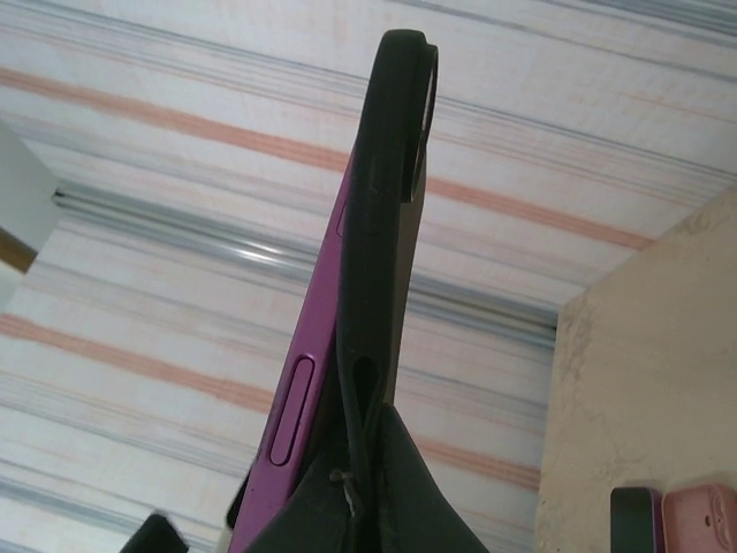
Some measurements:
What distance is there between point column 331, row 478 and the phone case at column 377, row 230?

approximately 1.6 in

What's the length of the vector from point column 541, row 202 to point column 230, row 93?

approximately 14.7 in

Would you say point column 700, row 516 or the phone case at column 377, row 230 is farther from the camera?

point column 700, row 516

